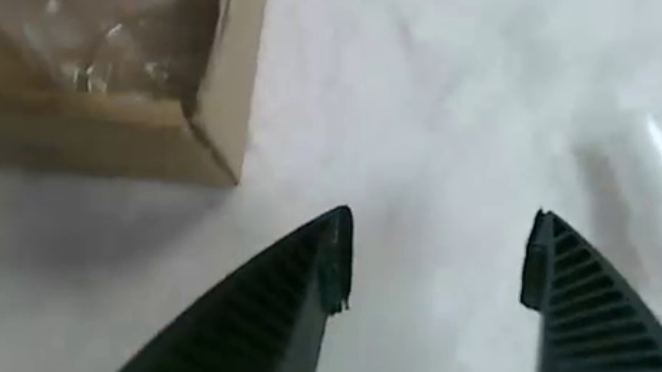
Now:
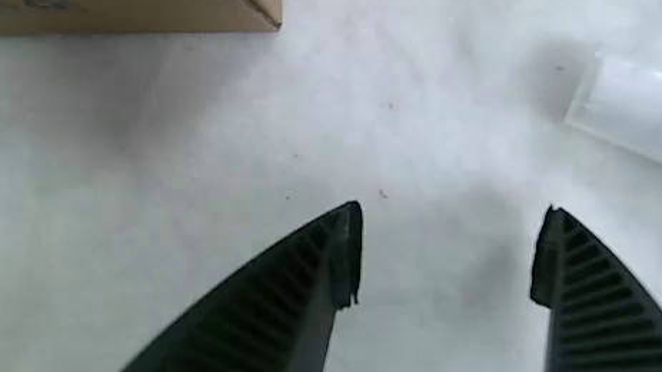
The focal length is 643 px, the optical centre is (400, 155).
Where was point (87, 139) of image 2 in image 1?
[41, 271]
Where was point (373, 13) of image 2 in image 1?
[322, 178]
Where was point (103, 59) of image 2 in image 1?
[69, 197]
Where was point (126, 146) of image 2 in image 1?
[78, 280]
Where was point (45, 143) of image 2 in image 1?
out of view
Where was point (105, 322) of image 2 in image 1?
out of view
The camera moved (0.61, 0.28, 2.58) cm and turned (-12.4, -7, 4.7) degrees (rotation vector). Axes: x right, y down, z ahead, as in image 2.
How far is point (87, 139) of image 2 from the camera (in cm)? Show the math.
Match in image 1: (41, 271)
Lens distortion: small
Without the rotation = (41, 271) rotated by (12.4, 7, -4.7) degrees = (148, 152)
Disparity in x = 148 - 87 = 61 px
Pixels from centre = 148 - 400 = -252 px
Depth = (focal length * move right - pixels from centre * move ahead) / disparity = (643 * 0.61 - (-252) * 2.58) / 61 = (392.23 - (-650.16)) / 61 = 1042.39 / 61 = 17.1 cm
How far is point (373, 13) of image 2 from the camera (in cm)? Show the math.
Match in image 1: (322, 178)
Lens distortion: small
Without the rotation = (322, 178) rotated by (12.4, 7, -4.7) degrees = (397, 41)
Disparity in y = 41 - 13 = 28 px
Pixels from centre = 41 - 155 = -114 px
Depth = (focal length * move down - pixels from centre * move ahead) / disparity = (643 * 0.28 - (-114) * 2.58) / 28 = (180.04 - (-294.12)) / 28 = 474.16 / 28 = 16.9 cm
